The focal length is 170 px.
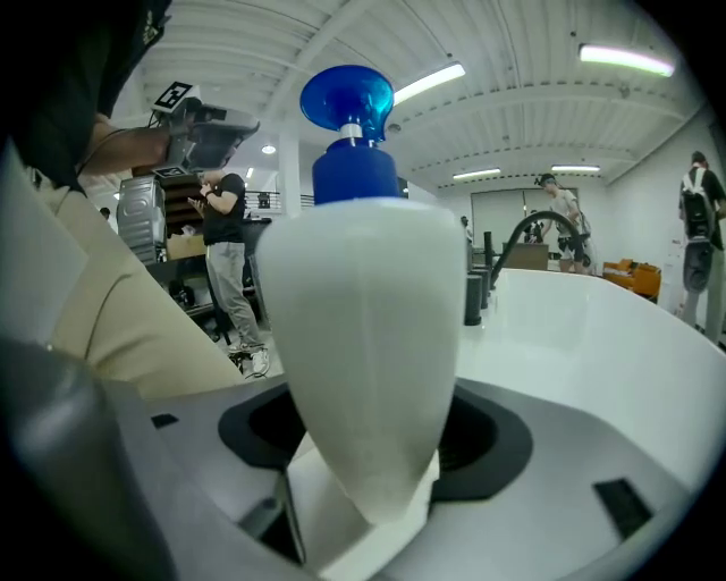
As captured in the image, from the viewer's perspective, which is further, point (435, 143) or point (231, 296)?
point (435, 143)

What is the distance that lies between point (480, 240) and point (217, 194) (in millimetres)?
6469

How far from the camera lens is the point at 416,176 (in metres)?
4.467

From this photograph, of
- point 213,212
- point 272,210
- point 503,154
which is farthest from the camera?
point 272,210

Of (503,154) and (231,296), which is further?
(503,154)

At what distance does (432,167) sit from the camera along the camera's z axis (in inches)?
150.74

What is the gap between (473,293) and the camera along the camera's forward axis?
0.259m

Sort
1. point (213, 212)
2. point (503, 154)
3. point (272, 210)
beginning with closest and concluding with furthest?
point (213, 212) → point (503, 154) → point (272, 210)

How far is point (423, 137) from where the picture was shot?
2.546m

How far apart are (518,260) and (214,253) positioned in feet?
8.528

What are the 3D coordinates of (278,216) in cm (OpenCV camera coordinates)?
(-426.9, -360.6, 738.8)

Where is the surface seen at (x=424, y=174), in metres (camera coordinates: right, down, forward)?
(1.699, -3.397, 4.295)

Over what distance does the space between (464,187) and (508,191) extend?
144.9 cm

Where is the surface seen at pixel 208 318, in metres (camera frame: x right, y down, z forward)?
(-1.614, 0.284, 1.365)

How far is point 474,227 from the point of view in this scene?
502.8 centimetres

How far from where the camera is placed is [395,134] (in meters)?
2.490

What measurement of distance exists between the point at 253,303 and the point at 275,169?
25.951 ft

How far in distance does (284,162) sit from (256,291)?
1.739 meters

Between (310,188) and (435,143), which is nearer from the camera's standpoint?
(435,143)

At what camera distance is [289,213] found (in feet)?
6.719

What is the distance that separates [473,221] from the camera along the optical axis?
5001mm

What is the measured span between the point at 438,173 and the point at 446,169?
307 mm

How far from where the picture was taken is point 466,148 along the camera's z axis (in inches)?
107.21
